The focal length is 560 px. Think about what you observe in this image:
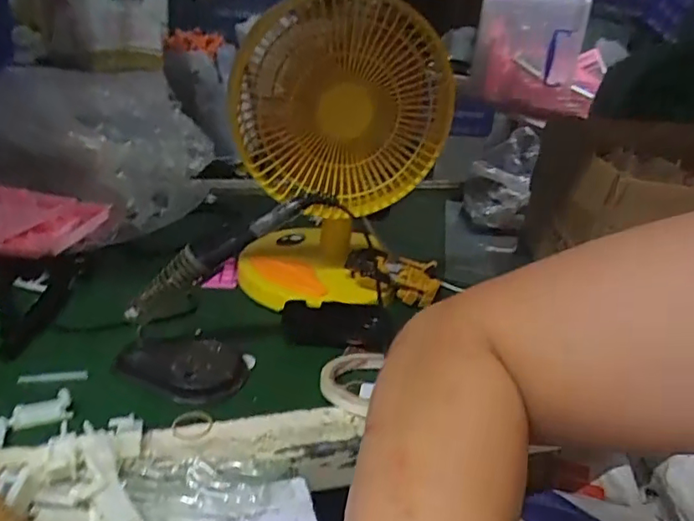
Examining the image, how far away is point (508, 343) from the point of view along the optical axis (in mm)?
265

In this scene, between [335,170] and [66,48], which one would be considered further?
[66,48]

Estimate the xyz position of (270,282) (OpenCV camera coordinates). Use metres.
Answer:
(-0.085, 0.025, 0.620)

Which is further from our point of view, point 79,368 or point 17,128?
point 17,128

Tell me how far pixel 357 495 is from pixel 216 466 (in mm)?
202

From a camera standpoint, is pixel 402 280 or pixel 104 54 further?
pixel 104 54

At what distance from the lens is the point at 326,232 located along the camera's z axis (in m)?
0.693

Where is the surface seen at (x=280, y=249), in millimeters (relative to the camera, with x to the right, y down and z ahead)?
(-85, -14, 707)

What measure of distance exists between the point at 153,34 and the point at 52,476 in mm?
1631

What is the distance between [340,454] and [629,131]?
657 millimetres

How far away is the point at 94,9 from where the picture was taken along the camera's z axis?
1.499 meters

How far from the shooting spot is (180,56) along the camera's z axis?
1.691 metres

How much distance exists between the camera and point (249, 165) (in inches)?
21.57

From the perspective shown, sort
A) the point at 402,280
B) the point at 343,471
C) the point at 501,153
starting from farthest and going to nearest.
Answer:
1. the point at 501,153
2. the point at 402,280
3. the point at 343,471

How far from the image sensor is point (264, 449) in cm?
43.0

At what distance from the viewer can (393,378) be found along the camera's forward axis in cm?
28.3

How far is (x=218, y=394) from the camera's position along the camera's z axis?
489mm

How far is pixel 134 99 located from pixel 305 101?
1.777ft

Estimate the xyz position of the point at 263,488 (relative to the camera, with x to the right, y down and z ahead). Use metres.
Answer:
(-0.061, 0.165, 0.406)

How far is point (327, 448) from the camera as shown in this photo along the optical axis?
0.443 m

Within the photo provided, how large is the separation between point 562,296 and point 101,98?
0.894 metres

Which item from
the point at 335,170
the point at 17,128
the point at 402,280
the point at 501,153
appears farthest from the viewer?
the point at 501,153

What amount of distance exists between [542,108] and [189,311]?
60.50 inches
